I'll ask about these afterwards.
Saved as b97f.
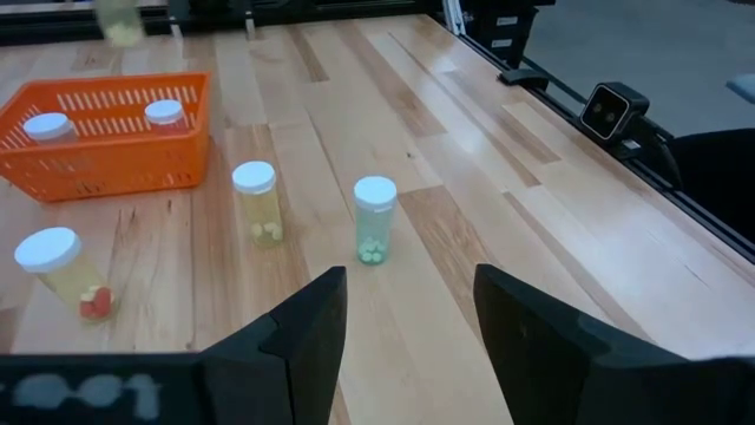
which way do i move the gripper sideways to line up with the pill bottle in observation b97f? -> left
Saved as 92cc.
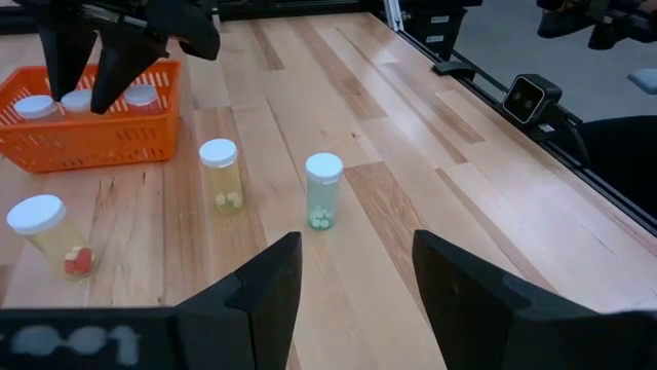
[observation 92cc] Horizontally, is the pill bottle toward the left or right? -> left
